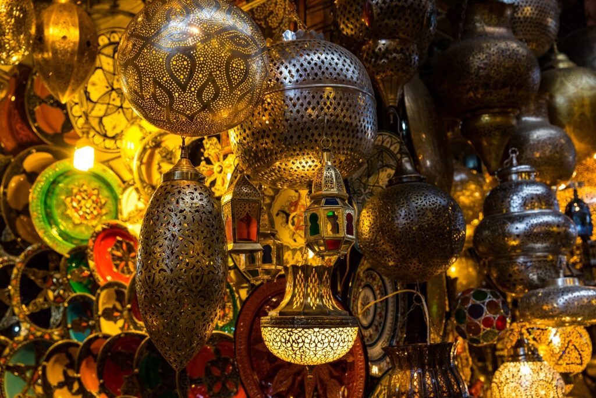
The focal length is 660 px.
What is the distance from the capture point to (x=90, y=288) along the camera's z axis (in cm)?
194

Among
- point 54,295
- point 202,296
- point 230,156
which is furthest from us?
point 54,295

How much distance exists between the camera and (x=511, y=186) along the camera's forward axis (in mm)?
1466

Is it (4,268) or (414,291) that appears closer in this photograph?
(414,291)

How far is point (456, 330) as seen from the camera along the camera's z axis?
1554mm

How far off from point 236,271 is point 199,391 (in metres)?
0.27

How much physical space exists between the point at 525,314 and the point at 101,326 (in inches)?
42.2

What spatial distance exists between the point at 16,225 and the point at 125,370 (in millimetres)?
620

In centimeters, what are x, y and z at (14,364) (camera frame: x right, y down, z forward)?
(-80, 47, 186)

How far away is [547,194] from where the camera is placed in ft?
4.75

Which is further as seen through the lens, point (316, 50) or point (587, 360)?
point (587, 360)

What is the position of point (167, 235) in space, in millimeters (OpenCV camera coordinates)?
(-164, 45, 821)

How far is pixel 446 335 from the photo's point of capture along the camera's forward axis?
158cm

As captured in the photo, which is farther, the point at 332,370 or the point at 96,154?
the point at 96,154

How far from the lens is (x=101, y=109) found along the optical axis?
6.28ft

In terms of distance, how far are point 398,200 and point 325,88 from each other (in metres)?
0.38

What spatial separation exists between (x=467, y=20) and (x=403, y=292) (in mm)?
666

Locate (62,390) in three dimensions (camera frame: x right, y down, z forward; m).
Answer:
(-0.65, 0.53, 1.80)

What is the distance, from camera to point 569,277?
139 centimetres

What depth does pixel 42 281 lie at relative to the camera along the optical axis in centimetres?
197

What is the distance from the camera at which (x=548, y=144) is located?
164 cm

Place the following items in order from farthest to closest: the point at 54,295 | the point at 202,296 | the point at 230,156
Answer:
the point at 54,295 → the point at 230,156 → the point at 202,296

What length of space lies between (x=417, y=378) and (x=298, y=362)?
0.26m
